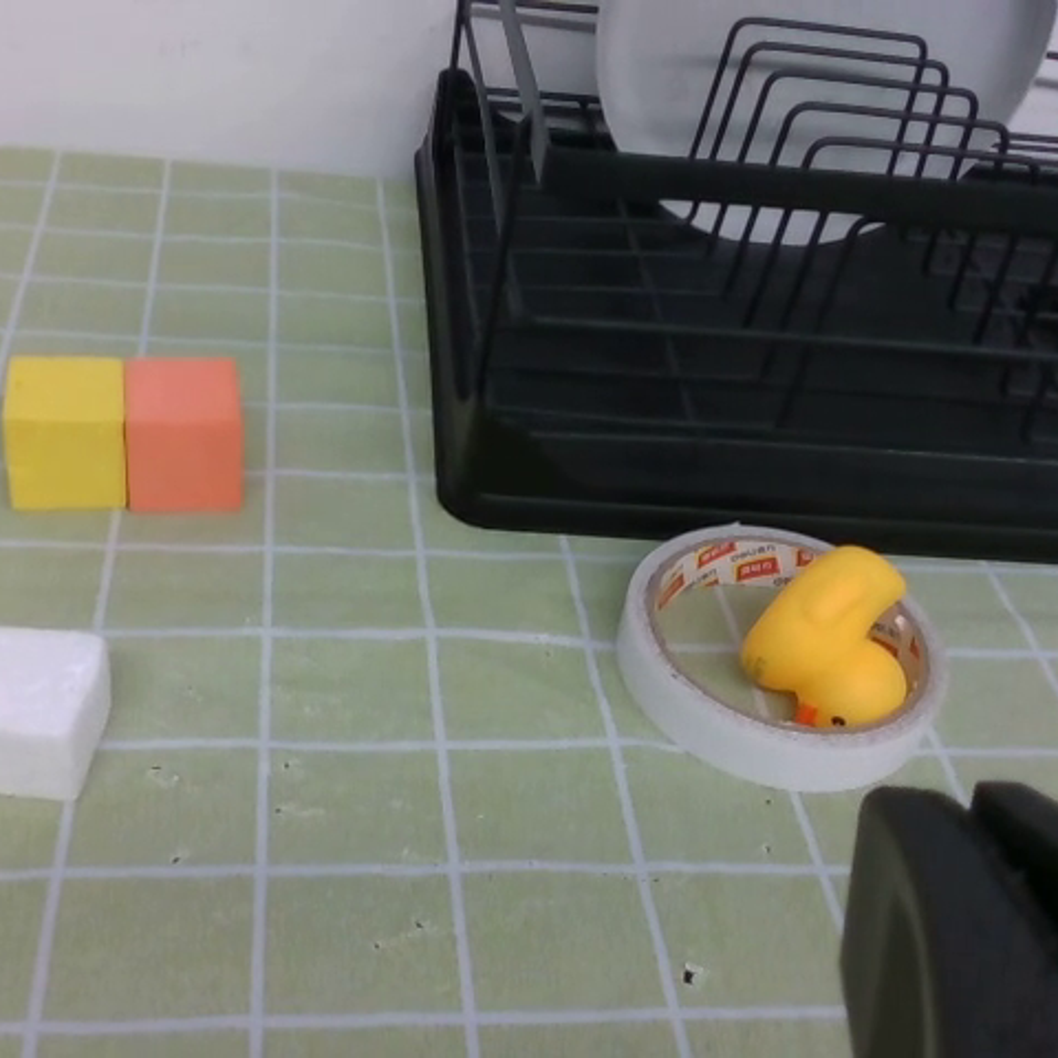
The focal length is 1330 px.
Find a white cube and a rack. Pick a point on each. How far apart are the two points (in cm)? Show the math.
White cube: pixel (25, 708), depth ≈ 34.1 cm
Rack: pixel (735, 497), depth ≈ 46.4 cm
Difference across the image ≈ 21.7 cm
Depth difference = 46.4 − 34.1 = 12.3 cm
Total distance = √(difference across the image² + depth difference²) = √(21.7² + 12.3²) = 24.9 cm
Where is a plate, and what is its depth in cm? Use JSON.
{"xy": [668, 65], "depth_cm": 61.3}
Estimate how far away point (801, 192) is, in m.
0.409
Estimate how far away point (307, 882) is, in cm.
34.5
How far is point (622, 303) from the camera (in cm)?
57.6
